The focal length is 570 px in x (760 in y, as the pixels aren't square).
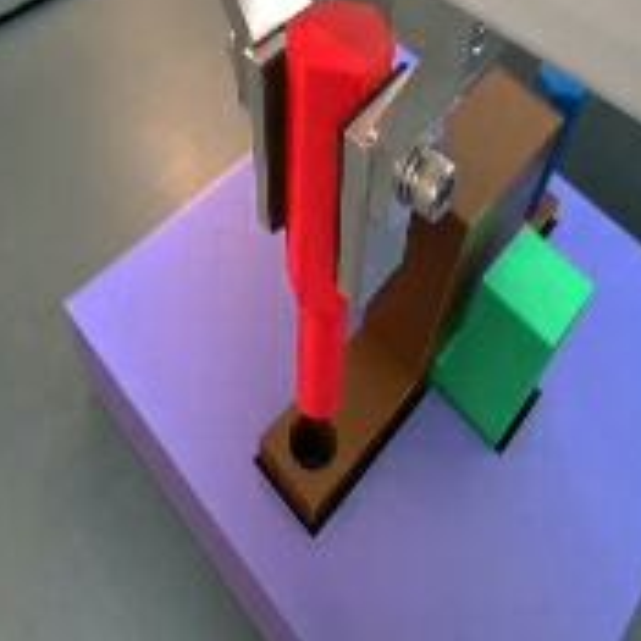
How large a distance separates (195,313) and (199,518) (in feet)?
0.219

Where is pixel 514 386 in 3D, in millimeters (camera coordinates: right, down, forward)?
(72, 19, 215)

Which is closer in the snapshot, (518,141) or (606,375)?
(518,141)

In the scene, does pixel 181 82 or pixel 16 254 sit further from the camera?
pixel 181 82

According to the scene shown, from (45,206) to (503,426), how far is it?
0.275 m

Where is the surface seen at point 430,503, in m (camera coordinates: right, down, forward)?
(0.043, 0.054, 0.223)

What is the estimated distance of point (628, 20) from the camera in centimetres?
6.2

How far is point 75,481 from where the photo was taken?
265 millimetres

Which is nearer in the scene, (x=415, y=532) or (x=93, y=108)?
(x=415, y=532)

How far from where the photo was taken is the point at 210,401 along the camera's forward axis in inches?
9.16

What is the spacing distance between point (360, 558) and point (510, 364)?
0.077m

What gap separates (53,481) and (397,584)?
166 millimetres

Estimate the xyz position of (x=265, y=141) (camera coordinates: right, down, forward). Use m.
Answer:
(-0.014, -0.033, 0.141)

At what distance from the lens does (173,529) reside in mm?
261

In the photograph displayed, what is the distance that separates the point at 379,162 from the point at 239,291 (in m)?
0.148

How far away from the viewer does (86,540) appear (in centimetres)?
25.4

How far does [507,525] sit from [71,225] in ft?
0.878

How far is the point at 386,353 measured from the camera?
0.786 ft

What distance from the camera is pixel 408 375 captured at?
235mm

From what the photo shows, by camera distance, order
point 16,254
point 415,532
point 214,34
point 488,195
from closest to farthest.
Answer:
point 488,195, point 415,532, point 16,254, point 214,34

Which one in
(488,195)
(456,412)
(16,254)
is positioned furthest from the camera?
(16,254)

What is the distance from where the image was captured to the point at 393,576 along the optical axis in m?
0.209

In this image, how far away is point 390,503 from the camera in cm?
22.1
